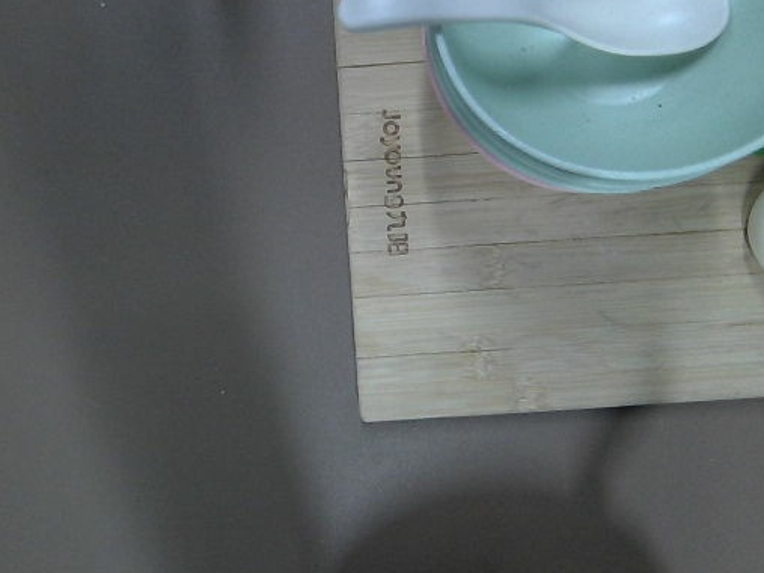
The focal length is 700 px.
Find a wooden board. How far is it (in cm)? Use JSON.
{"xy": [519, 296], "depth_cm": 34.6}
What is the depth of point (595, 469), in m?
0.37
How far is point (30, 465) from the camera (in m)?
0.37
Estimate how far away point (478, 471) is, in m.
0.37
